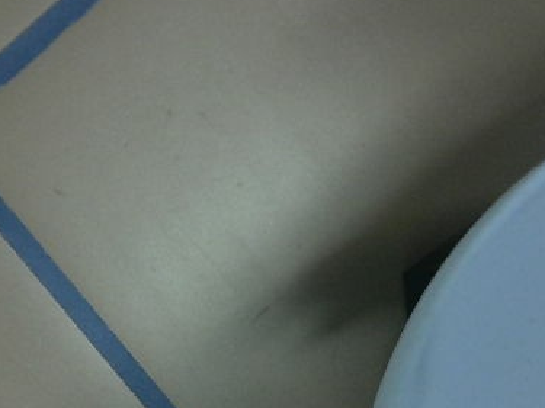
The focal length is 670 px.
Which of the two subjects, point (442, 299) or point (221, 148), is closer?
point (442, 299)

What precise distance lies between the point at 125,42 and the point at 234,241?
0.259 ft

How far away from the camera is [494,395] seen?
192 mm

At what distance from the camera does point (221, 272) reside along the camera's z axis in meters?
0.249

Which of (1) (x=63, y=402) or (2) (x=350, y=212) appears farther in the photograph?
(1) (x=63, y=402)

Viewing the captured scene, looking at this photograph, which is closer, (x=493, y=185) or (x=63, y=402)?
(x=493, y=185)

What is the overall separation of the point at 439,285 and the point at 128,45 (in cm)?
15.0

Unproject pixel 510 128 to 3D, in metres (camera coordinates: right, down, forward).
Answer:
(0.081, -0.026, 0.230)

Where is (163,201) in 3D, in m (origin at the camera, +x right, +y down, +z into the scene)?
(-0.040, -0.001, 0.248)

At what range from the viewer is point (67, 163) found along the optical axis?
9.85 inches

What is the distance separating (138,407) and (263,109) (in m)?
0.124

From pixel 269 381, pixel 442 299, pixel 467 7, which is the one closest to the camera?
pixel 442 299

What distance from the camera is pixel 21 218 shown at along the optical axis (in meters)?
0.255

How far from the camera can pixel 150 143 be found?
0.246 metres

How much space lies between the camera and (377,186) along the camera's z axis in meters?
0.238

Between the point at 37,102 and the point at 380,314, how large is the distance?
145 millimetres

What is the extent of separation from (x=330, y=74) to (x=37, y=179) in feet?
0.372

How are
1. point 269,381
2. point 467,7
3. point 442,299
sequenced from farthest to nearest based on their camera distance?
point 269,381, point 467,7, point 442,299

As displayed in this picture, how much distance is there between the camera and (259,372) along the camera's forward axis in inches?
9.91

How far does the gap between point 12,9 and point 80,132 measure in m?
0.048

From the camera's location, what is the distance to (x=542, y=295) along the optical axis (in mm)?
192

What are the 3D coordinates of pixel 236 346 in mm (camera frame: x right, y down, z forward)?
(-14, 54, 251)

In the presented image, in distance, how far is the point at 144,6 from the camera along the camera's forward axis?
0.240 m
